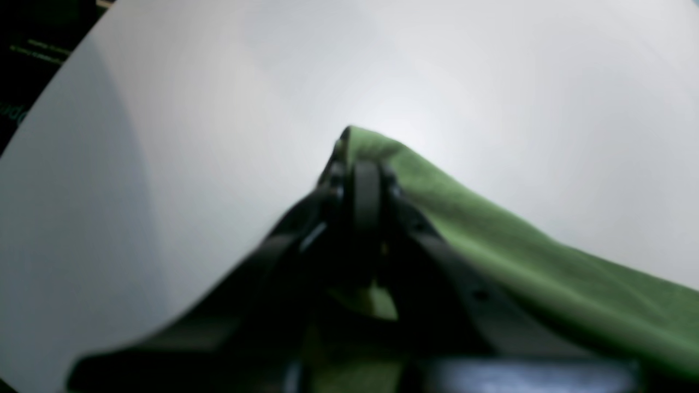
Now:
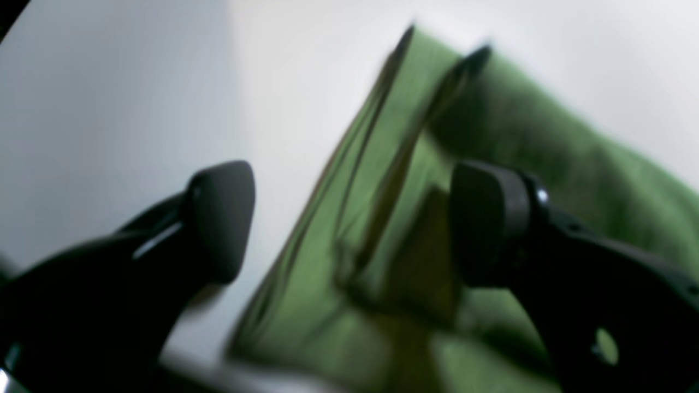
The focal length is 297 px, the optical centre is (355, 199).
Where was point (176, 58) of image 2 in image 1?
[120, 217]
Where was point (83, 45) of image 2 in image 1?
[49, 219]
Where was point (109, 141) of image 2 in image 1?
[69, 291]
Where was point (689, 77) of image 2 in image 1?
[531, 155]
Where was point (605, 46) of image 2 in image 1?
[457, 145]
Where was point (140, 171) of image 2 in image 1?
[93, 311]
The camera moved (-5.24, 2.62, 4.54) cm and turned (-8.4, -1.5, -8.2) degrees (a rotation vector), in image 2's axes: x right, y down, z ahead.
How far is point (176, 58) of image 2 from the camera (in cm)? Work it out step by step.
Same point in image 1: (120, 217)
Lens distortion: small
Without the rotation = (120, 217) rotated by (8.4, 1.5, 8.2) degrees = (133, 141)
Shift in y = 141 - 58 = 83 px
Pixels from centre = 141 - 199 = -58 px
Depth = (focal length · move down - pixels from centre · move ahead) / shift = (297 · 2.62 - (-58) · 4.54) / 83 = (778.14 - (-263.32)) / 83 = 1041.46 / 83 = 12.5 cm
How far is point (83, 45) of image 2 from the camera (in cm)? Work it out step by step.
Same point in image 1: (49, 219)
Lens distortion: small
Without the rotation = (49, 219) rotated by (8.4, 1.5, 8.2) degrees = (65, 133)
Shift in y = 133 - 45 = 88 px
Pixels from centre = 133 - 199 = -66 px
Depth = (focal length · move down - pixels from centre · move ahead) / shift = (297 · 2.62 - (-66) · 4.54) / 88 = (778.14 - (-299.64)) / 88 = 1077.78 / 88 = 12.2 cm
